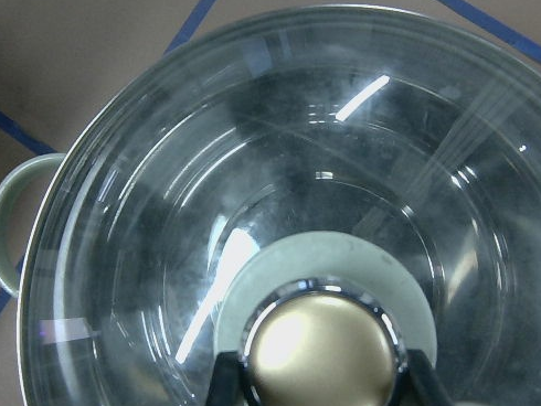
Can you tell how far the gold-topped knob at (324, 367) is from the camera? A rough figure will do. approximately 14 cm
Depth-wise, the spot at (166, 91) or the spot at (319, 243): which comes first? the spot at (319, 243)
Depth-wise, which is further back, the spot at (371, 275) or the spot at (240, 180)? the spot at (240, 180)
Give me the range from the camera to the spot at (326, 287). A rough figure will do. approximately 15 cm
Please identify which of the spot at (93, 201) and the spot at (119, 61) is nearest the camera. the spot at (93, 201)
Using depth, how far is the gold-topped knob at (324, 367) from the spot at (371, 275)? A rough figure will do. approximately 4 cm
